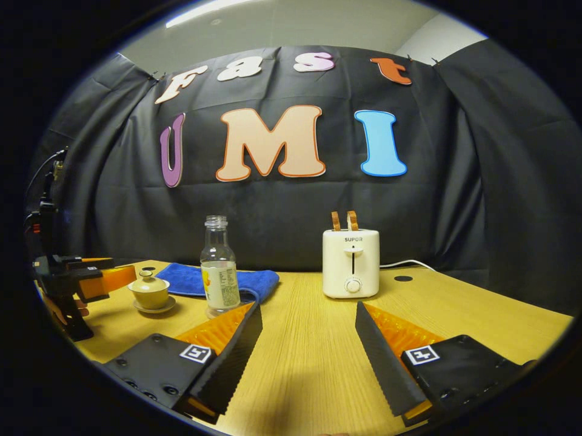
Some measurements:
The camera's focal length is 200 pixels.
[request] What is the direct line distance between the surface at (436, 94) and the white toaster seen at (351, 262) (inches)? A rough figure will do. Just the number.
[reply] 39
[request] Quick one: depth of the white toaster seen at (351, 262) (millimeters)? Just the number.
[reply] 397
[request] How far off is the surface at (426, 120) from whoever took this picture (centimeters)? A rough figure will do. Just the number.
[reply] 58
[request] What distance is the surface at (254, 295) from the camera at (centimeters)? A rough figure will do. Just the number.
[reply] 40
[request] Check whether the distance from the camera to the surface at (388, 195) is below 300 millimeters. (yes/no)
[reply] no
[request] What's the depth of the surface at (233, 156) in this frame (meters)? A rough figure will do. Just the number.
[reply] 0.67
